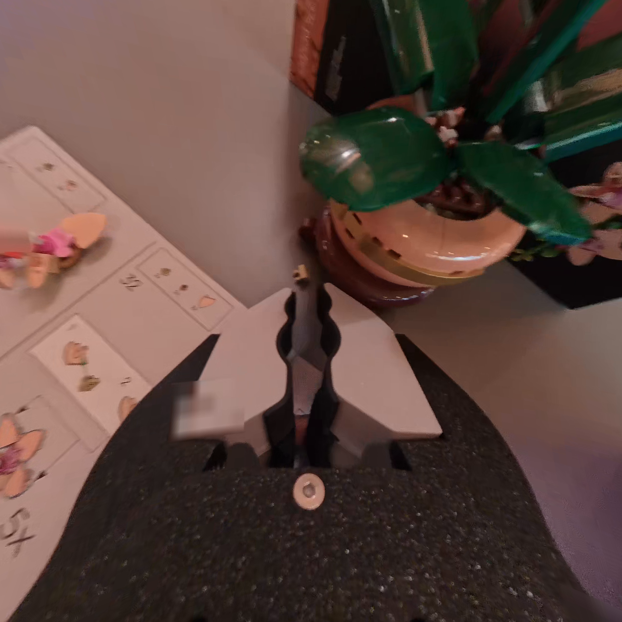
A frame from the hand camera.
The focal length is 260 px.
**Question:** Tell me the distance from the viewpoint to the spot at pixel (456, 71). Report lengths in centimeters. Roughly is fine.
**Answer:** 8

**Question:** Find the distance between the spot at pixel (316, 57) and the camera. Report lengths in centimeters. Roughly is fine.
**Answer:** 17

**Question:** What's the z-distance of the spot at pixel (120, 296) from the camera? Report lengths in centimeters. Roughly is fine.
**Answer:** 13

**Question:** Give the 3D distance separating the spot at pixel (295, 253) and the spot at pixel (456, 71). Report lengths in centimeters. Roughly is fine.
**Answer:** 10

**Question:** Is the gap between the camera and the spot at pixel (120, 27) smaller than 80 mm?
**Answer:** No.

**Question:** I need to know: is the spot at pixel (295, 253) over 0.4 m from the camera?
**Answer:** No.

